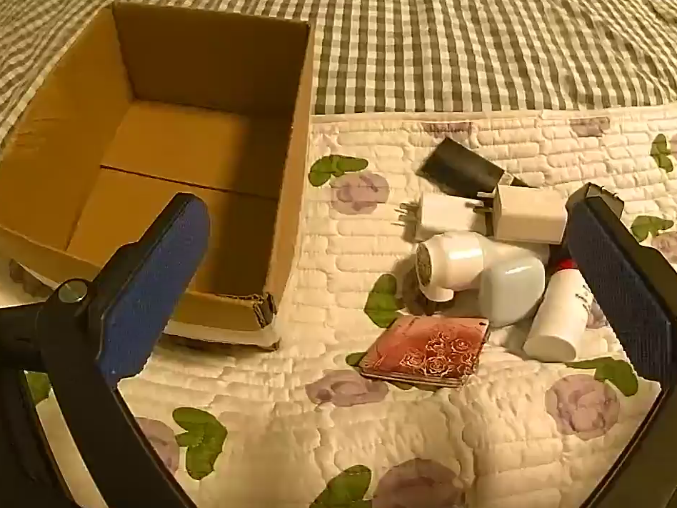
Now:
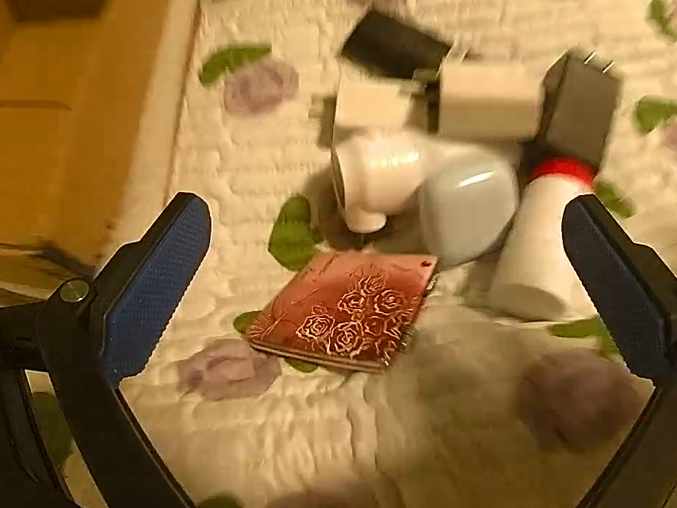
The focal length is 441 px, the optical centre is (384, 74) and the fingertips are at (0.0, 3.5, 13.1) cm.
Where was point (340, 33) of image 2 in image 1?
[420, 156]
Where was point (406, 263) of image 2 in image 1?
[468, 323]
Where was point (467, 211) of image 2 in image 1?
[512, 291]
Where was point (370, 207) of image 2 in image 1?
[447, 285]
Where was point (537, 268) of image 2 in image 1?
[558, 325]
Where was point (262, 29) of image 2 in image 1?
[358, 146]
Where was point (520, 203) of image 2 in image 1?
[547, 287]
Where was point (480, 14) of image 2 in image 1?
[525, 149]
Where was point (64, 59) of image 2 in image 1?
[178, 141]
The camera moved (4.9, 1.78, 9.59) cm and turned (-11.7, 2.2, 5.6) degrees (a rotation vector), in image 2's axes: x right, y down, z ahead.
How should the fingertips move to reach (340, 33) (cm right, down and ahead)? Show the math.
Same point in image 1: (420, 156)
Lens distortion: small
Corrected for the turn = (420, 156) rotated by (11.7, -2.2, -5.6) degrees = (406, 62)
Disparity in x = 406 - 340 = 66 px
Pixels from centre = 406 - 384 = 22 px
Depth = (focal length * move right - pixels from centre * move ahead) / disparity = (441 * 4.9 - 22 * 9.59) / 66 = (2160.9 - 210.98) / 66 = 1949.92 / 66 = 29.5 cm
Right of the camera = (x - centre x) * depth / focal length = (340 - 384) * 29.5 / 441 = -2.9 cm
Down from the camera = (y - centre y) * depth / focal length = (33 - 74) * 29.5 / 441 = -2.7 cm
From the fingertips = (right, down, depth) - fingertips = (-2.9, -2.7, 29.5) - (0.0, 3.5, 13.1) = (-2.9, -6.2, 16.4) cm
Is that point where the fingertips would close? no
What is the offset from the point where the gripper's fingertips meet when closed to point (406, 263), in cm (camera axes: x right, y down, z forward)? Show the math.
Same point in image 1: (468, 323)
Lens distortion: too large to triangulate
Depth by eye: about 18.7 cm
Right of the camera: about 1.0 cm
Down from the camera: about 8.6 cm
From the fingertips = (right, down, depth) - fingertips = (1.0, 8.6, 18.7) - (0.0, 3.5, 13.1) = (1.0, 5.1, 5.6) cm
Is that point where the fingertips would close? no
